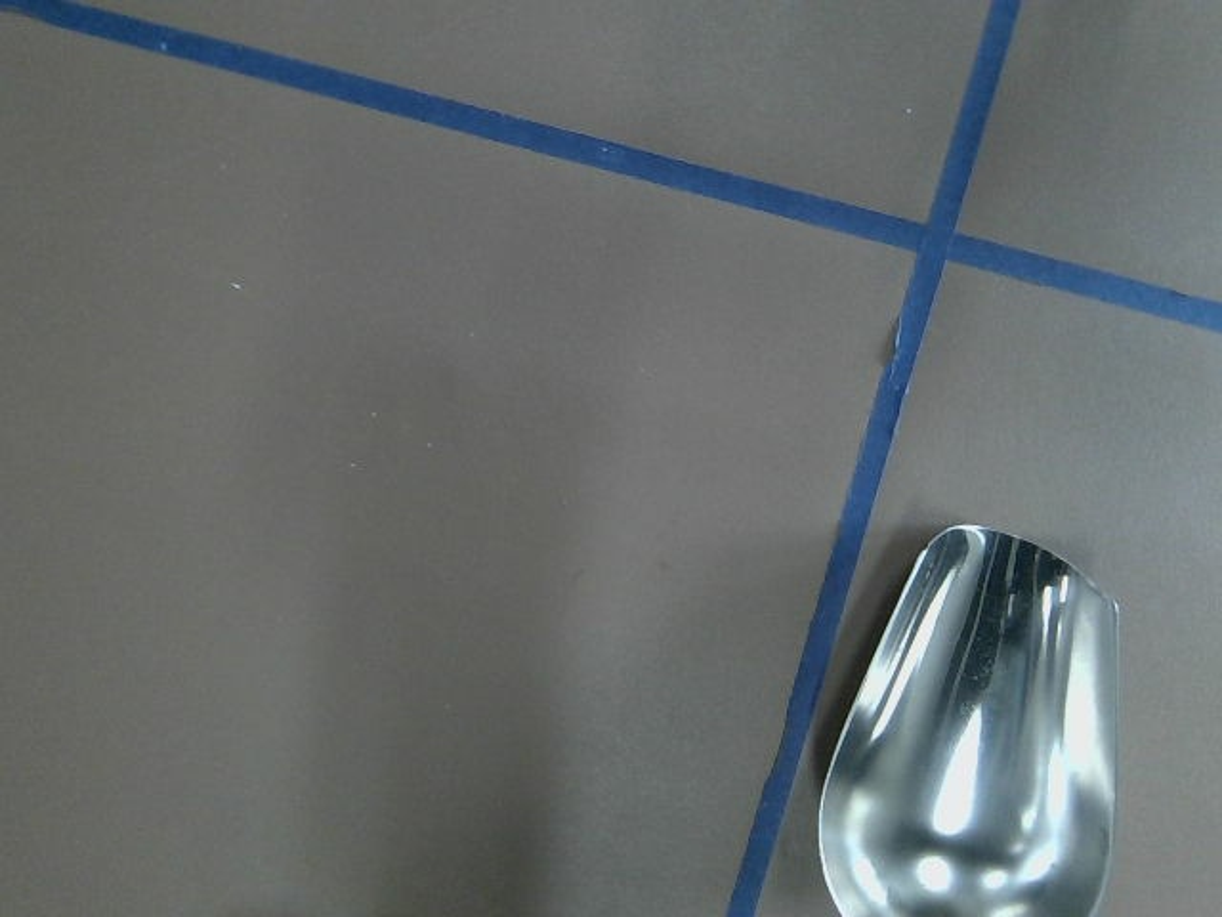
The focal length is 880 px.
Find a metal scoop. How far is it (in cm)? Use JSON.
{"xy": [978, 734], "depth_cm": 30.5}
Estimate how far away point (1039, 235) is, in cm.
31.4
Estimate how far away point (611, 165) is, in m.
0.316
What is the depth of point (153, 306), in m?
0.323
